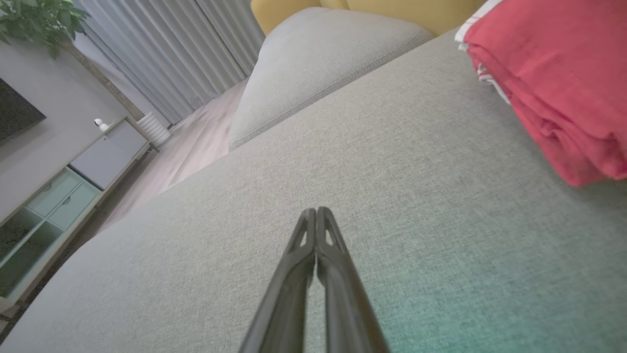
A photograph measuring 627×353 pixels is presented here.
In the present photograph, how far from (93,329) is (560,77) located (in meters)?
0.432

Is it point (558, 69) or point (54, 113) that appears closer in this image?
point (558, 69)

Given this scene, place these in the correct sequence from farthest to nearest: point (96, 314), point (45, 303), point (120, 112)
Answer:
point (120, 112) > point (45, 303) > point (96, 314)

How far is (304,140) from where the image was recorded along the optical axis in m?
0.285

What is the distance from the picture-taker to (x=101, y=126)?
240.1cm

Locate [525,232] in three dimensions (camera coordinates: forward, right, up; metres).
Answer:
(0.120, 0.108, -0.018)

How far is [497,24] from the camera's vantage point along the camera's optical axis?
0.144 meters

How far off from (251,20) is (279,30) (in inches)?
64.63

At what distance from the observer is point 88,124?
240.3 centimetres

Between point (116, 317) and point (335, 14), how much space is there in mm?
1227

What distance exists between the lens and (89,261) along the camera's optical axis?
39.8 cm

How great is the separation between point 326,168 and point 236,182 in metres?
0.130

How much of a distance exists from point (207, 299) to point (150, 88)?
416.6cm

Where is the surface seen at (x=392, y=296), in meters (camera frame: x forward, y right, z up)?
(0.131, 0.042, -0.054)

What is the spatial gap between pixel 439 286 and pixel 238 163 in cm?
29.2

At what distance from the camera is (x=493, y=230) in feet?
0.418

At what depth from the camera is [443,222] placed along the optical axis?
143 mm

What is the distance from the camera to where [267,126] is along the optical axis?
58.2cm

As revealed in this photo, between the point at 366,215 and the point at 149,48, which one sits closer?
the point at 366,215

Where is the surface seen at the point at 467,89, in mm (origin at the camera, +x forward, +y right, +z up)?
(212, 137, 95)

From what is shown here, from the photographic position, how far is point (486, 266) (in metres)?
0.119

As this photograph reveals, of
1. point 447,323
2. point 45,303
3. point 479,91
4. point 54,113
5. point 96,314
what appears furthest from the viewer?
point 54,113

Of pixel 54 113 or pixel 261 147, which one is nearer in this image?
pixel 261 147
